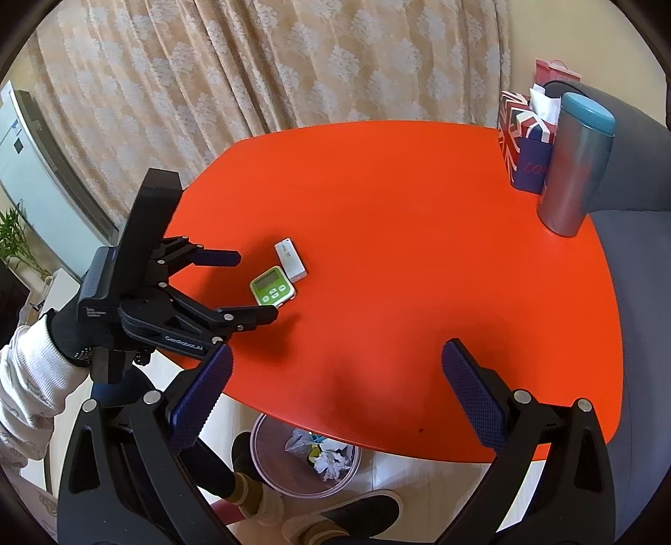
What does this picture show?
A wide-angle view from a gripper shows an orange-red table with a small green device, a white box, a tumbler and a tissue box on it, while another gripper held by a person reaches in from the left.
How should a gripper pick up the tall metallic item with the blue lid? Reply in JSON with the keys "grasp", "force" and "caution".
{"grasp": "close the jaws around the middle of the cylindrical body", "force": "firm but moderate", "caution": "keep it upright in case there is liquid inside"}
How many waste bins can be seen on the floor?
Just one
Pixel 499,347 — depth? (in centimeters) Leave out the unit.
17.4
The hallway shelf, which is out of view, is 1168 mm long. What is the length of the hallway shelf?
1168 mm
